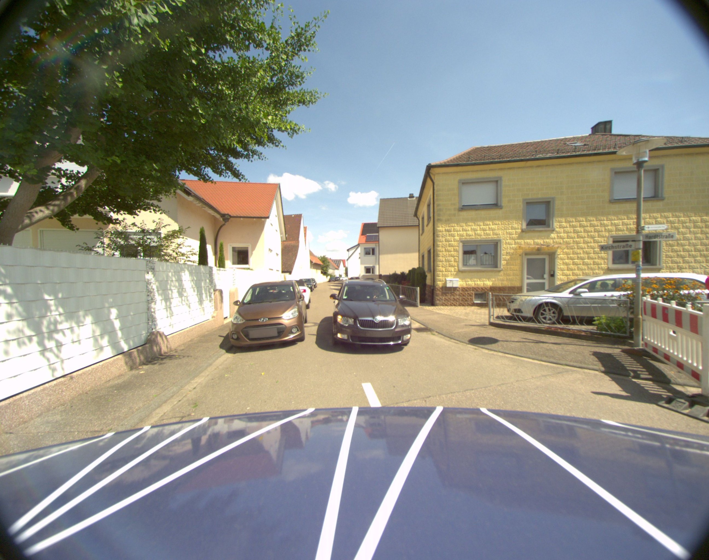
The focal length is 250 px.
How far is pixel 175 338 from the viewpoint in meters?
6.00

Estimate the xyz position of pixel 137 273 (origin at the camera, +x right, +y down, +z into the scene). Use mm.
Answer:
(-4057, -170, 4617)

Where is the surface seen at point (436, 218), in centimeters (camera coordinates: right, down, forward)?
(386, -308, 1195)

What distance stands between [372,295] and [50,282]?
602 centimetres

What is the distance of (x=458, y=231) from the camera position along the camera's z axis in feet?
38.6

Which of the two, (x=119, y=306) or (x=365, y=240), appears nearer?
(x=119, y=306)

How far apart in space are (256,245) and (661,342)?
51.4 ft

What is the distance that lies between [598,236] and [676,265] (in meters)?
3.17

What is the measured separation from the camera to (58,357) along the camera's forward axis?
3219 mm

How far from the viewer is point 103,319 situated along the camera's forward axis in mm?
3903

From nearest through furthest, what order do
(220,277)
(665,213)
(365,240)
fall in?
(220,277), (665,213), (365,240)

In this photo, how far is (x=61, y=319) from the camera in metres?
3.26

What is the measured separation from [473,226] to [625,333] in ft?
23.7

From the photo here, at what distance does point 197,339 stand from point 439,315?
8.72 meters

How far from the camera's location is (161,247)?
364 inches

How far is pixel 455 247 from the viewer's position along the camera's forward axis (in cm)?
1180

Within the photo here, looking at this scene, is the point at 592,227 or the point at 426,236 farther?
the point at 426,236

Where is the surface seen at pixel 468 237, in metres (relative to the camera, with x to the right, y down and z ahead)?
(5.27, -2.13, 11.69)

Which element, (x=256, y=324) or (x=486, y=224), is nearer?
(x=256, y=324)

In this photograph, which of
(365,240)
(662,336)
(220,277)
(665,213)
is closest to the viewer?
(662,336)

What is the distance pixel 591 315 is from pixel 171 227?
49.9ft

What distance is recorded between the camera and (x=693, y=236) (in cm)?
1026

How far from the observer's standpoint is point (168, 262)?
355 inches
